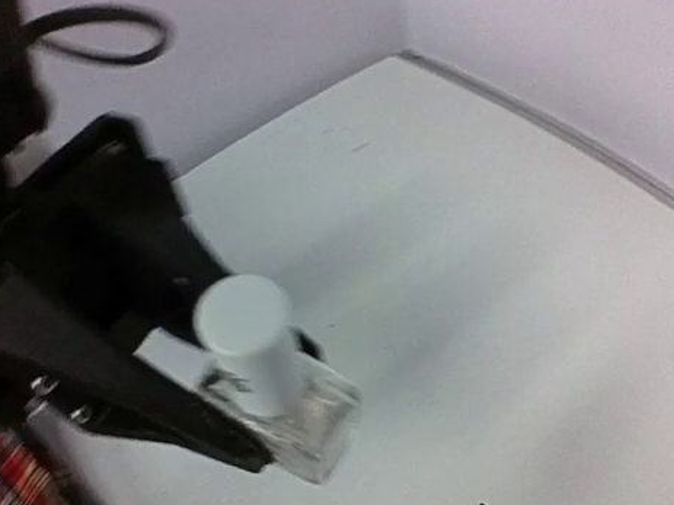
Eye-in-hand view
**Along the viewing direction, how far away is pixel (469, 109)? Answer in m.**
0.643

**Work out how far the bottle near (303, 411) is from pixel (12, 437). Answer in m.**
0.447

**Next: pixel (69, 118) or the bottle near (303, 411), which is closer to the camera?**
bottle near (303, 411)

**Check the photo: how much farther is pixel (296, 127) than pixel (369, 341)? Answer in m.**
0.234

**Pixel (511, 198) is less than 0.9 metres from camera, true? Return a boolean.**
true

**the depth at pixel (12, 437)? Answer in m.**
0.399

